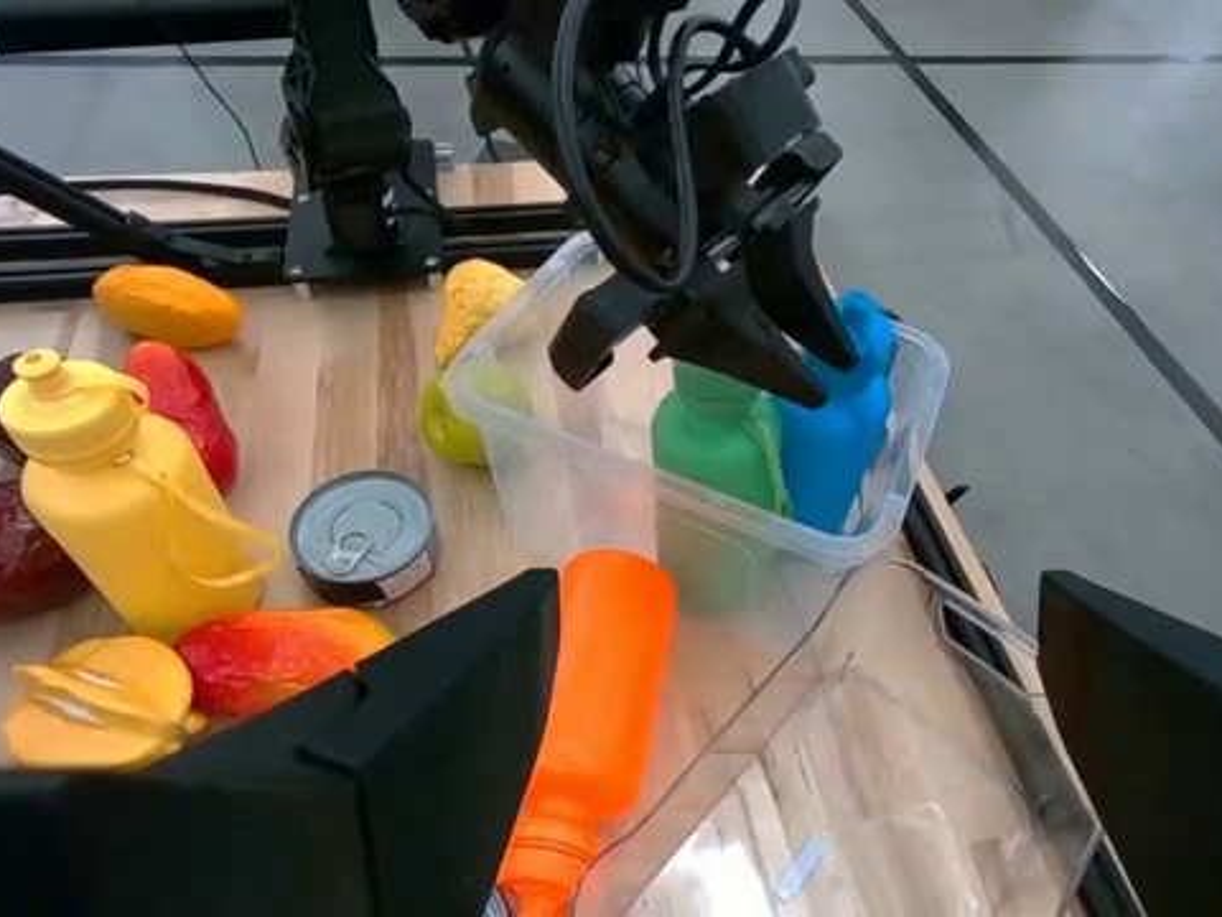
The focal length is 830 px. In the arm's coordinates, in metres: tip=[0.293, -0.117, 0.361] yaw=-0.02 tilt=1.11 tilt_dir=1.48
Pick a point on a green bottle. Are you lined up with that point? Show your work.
Green bottle: at (719, 447)
Where the gripper would land if lowered vertically: below the image
Error right in the image ≈ 0.018 m
Error up in the image ≈ 0.242 m
Image right, in the arm's axes = (cos(yaw), sin(yaw)) = (cos(-0.02), sin(-0.02)) = (1.000, -0.020)
Image up, in the arm's axes = (-sin(yaw), cos(yaw)) = (0.020, 1.000)
Move = error right · image right + error up · image up = 0.018 · (1.000, -0.020) + 0.242 · (0.020, 1.000) = (0.023, 0.242) m
Goal = tip + move = (0.293, -0.117) + (0.023, 0.242) = (0.316, 0.125) m
Distance to move = √(0.023² + 0.242²) = 0.243 m
Lined up (within 0.02 m)? 0.243 ≥ 0.02, so no
